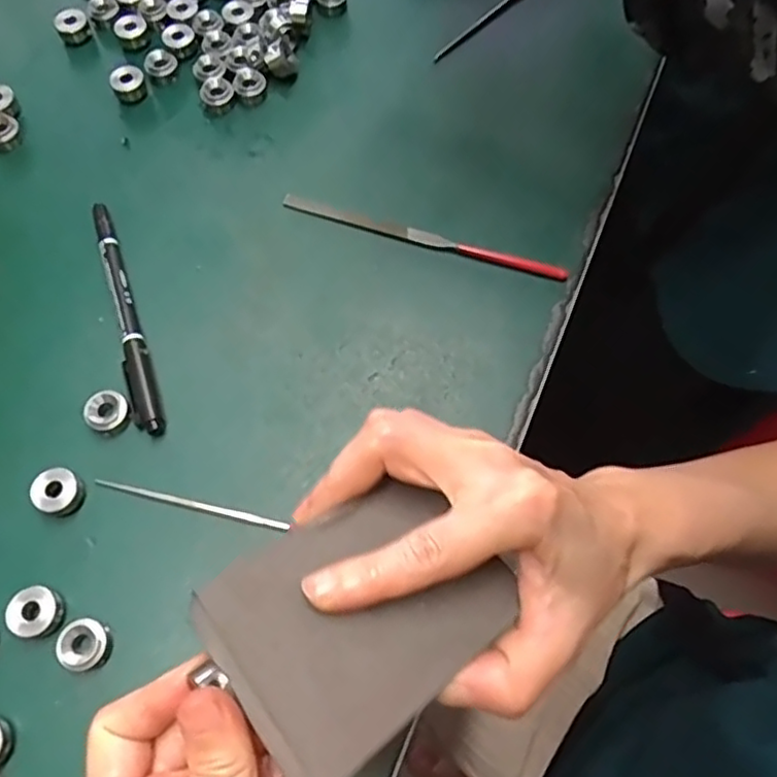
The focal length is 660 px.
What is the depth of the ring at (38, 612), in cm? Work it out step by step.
Edges: (5, 612), (64, 612)
True size across the view: about 2.5 cm
Apparent size = 64 - 5 = 59 px
Depth = focal length * true size / apparent size = 660 * 2.5 / 59 = 28.0 cm
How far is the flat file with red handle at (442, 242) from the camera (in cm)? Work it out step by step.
Edges: (283, 201), (568, 278)
True size across the view: about 15.8 cm
Apparent size = sqrt((568 - 283)^2 + (278 - 201)^2) = 295 px
Depth = focal length * true size / apparent size = 660 * 15.8 / 295 = 35.3 cm
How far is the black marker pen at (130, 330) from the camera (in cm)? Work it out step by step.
Edges: (102, 204), (153, 437)
True size across the view: about 12.0 cm
Apparent size = sqrt((153 - 102)^2 + (437 - 204)^2) = 239 px
Depth = focal length * true size / apparent size = 660 * 12.0 / 239 = 33.1 cm
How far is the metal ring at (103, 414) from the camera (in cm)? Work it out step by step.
Edges: (82, 411), (129, 411)
True size across the view: about 2.2 cm
Apparent size = 129 - 82 = 47 px
Depth = focal length * true size / apparent size = 660 * 2.2 / 47 = 30.9 cm
